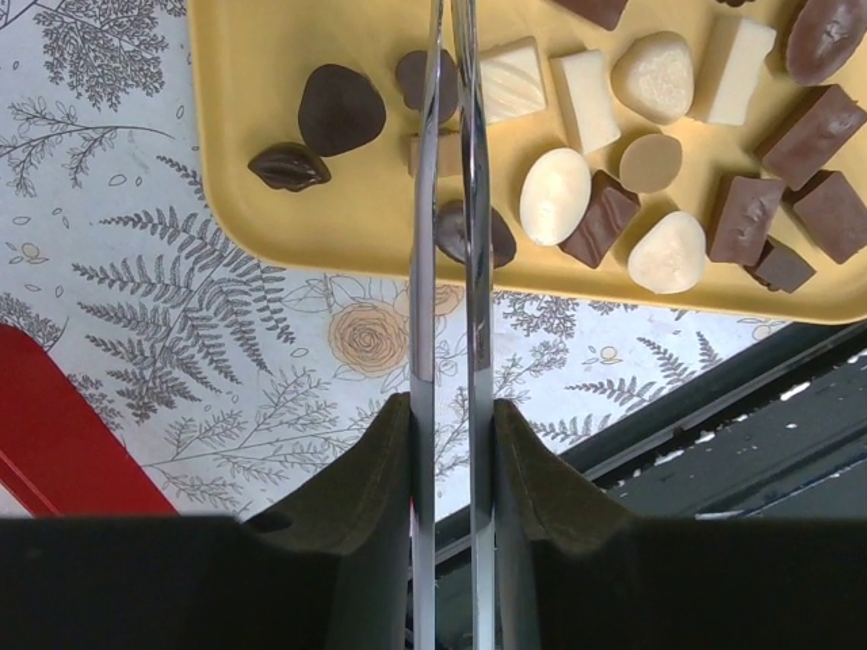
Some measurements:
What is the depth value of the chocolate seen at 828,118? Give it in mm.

Approx. 216 mm

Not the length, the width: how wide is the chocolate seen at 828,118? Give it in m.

Approx. 0.023 m

